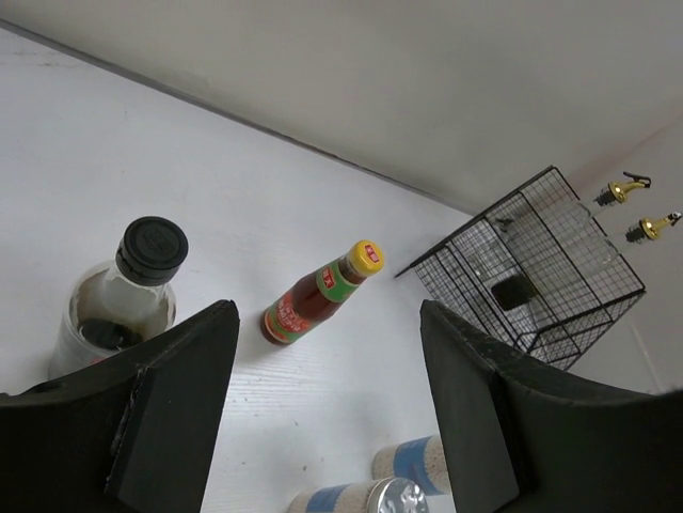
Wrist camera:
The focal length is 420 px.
[request] what depth is the spot at pixel x=101, y=367 at
Report lengths in mm.
[reply] 88
[request] distance camera the spot at pixel x=528, y=323
Report lengths in mm.
[reply] 862
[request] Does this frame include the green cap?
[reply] No.
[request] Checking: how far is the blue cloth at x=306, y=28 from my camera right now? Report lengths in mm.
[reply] Not in view.
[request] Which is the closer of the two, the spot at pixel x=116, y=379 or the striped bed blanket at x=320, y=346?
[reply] Not in the image.
[request] is there a jar here
[reply] Yes.
